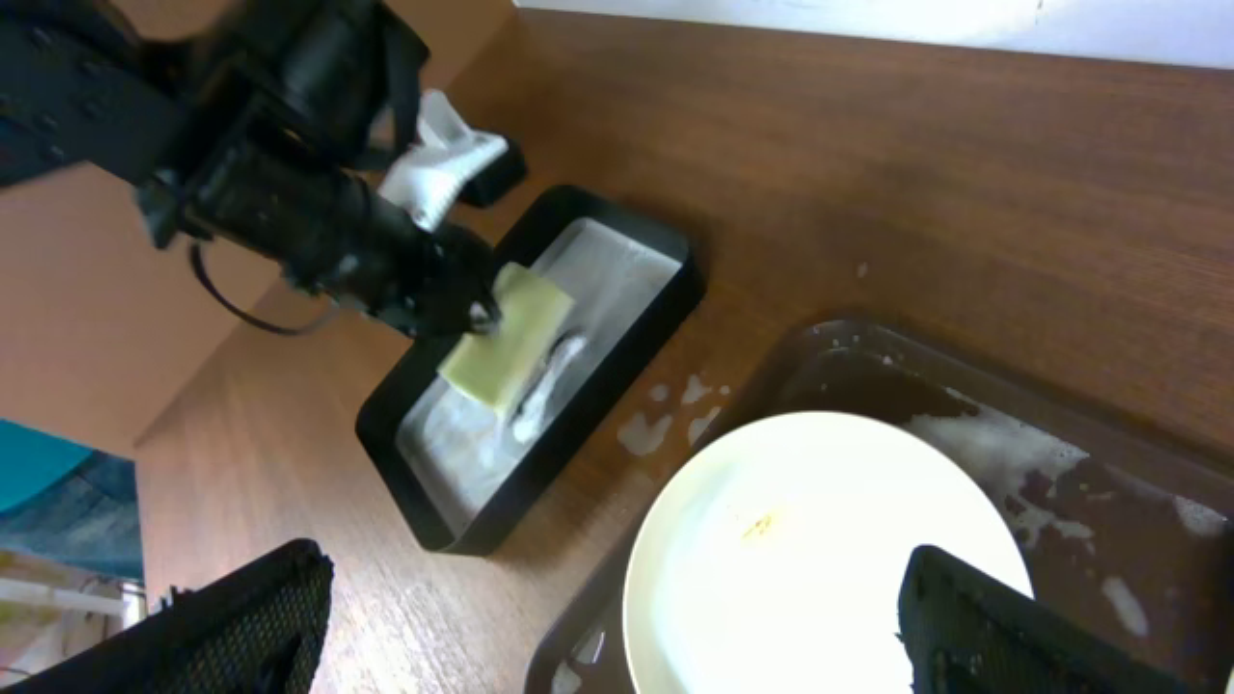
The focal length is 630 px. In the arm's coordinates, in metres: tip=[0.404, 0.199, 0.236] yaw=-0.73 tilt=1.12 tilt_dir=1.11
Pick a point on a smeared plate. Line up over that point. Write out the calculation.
Smeared plate: pixel (791, 519)
Where the gripper would land: below the picture
Offset right in the picture ≈ -0.028 m
Offset up in the picture ≈ 0.089 m
Picture right, in the arm's axes = (cos(yaw), sin(yaw)) = (cos(-0.73), sin(-0.73)) = (0.745, -0.667)
Picture up, in the arm's axes = (-sin(yaw), cos(yaw)) = (0.667, 0.745)
Move = offset right × picture right + offset up × picture up = -0.028 × (0.745, -0.667) + 0.089 × (0.667, 0.745) = (0.039, 0.085) m
Goal = tip + move = (0.404, 0.199) + (0.039, 0.085) = (0.443, 0.284) m
Distance to move = √(0.039² + 0.085²) = 0.094 m
Lined up to begin with (within 0.02 m)? 0.094 ≥ 0.02, so no
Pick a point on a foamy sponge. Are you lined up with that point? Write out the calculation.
Foamy sponge: pixel (490, 365)
Where the gripper would land: below the picture
Offset right in the picture ≈ -0.203 m
Offset up in the picture ≈ 0.214 m
Picture right, in the arm's axes = (cos(yaw), sin(yaw)) = (cos(-0.73), sin(-0.73)) = (0.745, -0.667)
Picture up, in the arm's axes = (-sin(yaw), cos(yaw)) = (0.667, 0.745)
Move = offset right × picture right + offset up × picture up = -0.203 × (0.745, -0.667) + 0.214 × (0.667, 0.745) = (-0.008, 0.295) m
Goal = tip + move = (0.404, 0.199) + (-0.008, 0.295) = (0.396, 0.494) m
Distance to move = √((-0.008)² + 0.295²) = 0.295 m
Lined up (within 0.02 m)? 0.295 ≥ 0.02, so no
